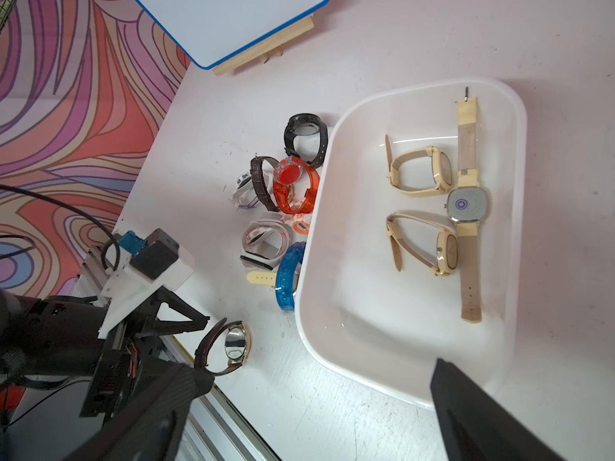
Comparing how far point (x=103, y=194) and the storage box located at (x=358, y=319) are from the camera, the nearer is the storage box located at (x=358, y=319).
The camera sees point (x=595, y=20) at a depth of 24 cm.
Depth-wise, of point (x=466, y=304) and point (x=87, y=43), the nearer is point (x=466, y=304).
Of point (x=579, y=69) and point (x=532, y=372), the one sitting further away is point (x=579, y=69).
The camera sees point (x=137, y=34) at a depth of 61 cm.
